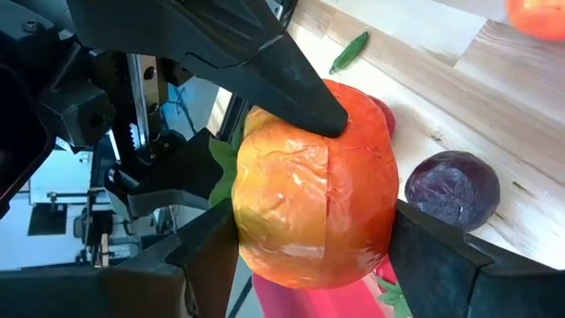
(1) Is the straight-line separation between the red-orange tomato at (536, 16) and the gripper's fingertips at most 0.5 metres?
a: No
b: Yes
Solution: b
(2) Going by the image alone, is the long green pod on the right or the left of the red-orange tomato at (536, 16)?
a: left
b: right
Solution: a
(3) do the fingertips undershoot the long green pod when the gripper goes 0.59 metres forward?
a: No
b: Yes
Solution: a
